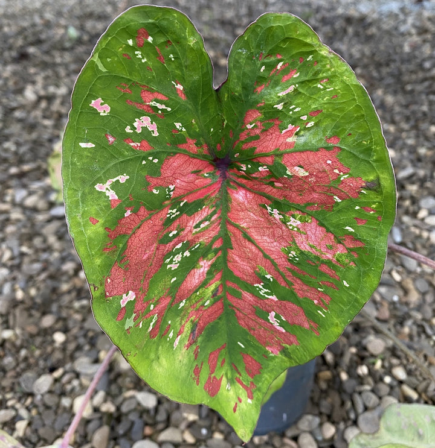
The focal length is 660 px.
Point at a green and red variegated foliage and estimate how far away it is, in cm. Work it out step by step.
Pixel: (225, 202)
Opposite edges: (183, 15), (249, 437)
Apparent size = sqrt((249 - 183)^2 + (437 - 15)^2) = 427 px
Actual size: about 24.0 cm
Distance from the camera = focal length * actual size / apparent size = 660 * 24.0 / 427 = 37.1 cm
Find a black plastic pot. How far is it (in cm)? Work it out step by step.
Pixel: (287, 400)
Opposite edges: (262, 435), (315, 359)
Apparent size = sqrt((315 - 262)^2 + (435 - 359)^2) = 93 px
Actual size: about 7.5 cm
Distance from the camera = focal length * actual size / apparent size = 660 * 7.5 / 93 = 53.2 cm
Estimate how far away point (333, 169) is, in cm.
35.6
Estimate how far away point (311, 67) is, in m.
0.340
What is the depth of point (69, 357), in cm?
62.8
